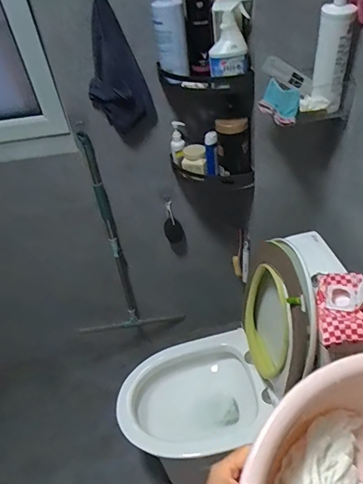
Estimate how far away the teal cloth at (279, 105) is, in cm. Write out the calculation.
Endpoints: (258, 101), (296, 119)
Real size ≈ 9.8 cm
Apparent size = √((296 - 258)² + (119 - 101)²) = 42 px
Focal length ≈ 390 px
Distance = focal length × real size / apparent size = 390 × 9.8 / 42 = 91.0 cm
